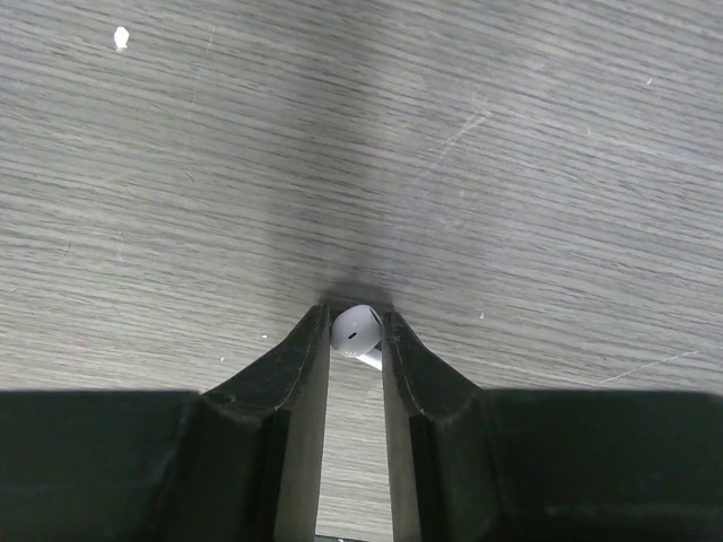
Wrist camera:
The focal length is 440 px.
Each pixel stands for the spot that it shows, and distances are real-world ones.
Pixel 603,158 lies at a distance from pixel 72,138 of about 15.1 cm.
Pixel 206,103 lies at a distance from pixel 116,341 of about 8.8 cm.
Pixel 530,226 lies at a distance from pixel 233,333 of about 10.4 cm.
